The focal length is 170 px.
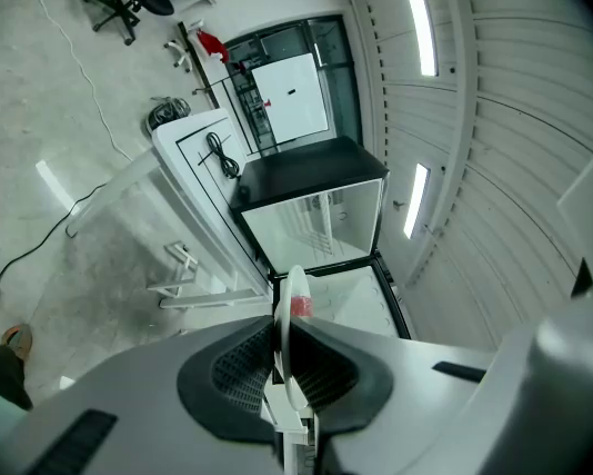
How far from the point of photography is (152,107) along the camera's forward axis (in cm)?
91.9

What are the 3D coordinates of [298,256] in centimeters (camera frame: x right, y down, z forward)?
(0.8, 8.9, 78.6)

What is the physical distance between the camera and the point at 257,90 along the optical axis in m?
2.00

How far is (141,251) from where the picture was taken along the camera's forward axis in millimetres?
800

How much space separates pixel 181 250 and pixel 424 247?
3104 mm

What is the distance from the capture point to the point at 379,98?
233.8 centimetres

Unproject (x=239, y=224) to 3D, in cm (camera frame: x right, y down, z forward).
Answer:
(-19.7, -4.6, 55.9)

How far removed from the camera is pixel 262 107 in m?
2.18

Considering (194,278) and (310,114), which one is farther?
(310,114)

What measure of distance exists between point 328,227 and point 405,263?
3.33 meters

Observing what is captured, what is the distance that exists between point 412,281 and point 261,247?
364.4cm

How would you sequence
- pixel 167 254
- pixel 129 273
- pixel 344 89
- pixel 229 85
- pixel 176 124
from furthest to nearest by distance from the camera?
pixel 344 89, pixel 229 85, pixel 167 254, pixel 129 273, pixel 176 124

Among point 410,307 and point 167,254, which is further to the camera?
point 410,307

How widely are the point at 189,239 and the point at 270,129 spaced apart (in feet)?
8.70

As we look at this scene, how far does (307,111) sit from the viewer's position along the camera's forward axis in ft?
7.47

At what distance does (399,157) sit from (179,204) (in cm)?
339.6

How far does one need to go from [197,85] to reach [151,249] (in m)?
2.49

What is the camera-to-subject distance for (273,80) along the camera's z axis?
1.89 m

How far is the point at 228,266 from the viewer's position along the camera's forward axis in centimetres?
78.1

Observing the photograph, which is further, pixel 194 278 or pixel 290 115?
pixel 290 115

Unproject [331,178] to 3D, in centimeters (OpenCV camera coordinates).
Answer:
(9.8, -16.2, 44.8)

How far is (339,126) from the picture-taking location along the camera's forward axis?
9.807 ft

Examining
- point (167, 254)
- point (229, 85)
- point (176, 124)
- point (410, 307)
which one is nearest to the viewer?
point (176, 124)
